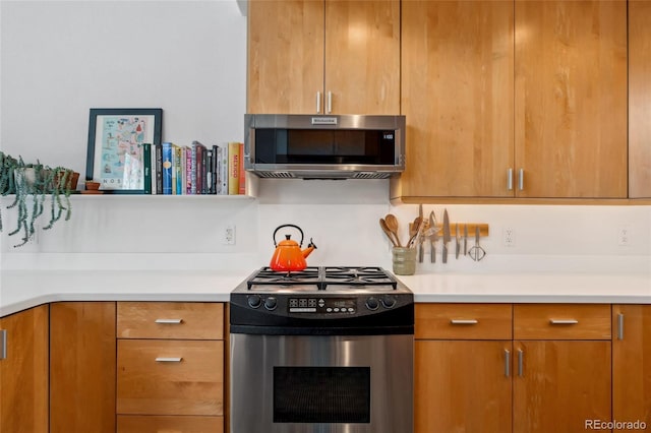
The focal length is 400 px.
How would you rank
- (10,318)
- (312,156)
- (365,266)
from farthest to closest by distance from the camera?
1. (365,266)
2. (312,156)
3. (10,318)

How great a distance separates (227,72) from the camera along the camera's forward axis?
7.30 feet

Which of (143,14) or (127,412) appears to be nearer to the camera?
(127,412)

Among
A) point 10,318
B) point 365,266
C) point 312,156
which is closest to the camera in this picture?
point 10,318

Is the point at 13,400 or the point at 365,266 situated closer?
the point at 13,400

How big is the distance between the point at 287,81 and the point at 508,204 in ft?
4.35

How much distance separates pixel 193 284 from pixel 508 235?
5.44ft

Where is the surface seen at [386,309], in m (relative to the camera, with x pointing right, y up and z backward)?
(0.23, -0.36, -1.54)

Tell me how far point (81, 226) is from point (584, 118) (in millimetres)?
2646

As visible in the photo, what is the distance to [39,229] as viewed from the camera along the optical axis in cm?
221

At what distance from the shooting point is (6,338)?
135 cm

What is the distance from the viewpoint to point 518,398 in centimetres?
158

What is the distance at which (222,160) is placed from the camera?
1.97 m

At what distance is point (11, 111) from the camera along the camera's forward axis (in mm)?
2213

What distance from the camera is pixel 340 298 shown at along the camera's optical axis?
1.54 meters

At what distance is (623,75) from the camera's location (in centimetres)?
191

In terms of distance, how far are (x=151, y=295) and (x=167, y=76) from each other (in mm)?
1272

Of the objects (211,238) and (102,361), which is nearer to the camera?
(102,361)

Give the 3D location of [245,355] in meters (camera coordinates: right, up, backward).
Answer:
(-0.31, -0.53, -1.55)

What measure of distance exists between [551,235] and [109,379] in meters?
2.25

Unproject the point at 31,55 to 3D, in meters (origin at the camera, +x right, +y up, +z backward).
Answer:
(-1.62, 0.89, -2.22)

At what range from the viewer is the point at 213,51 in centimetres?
223

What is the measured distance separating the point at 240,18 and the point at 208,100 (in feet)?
1.60
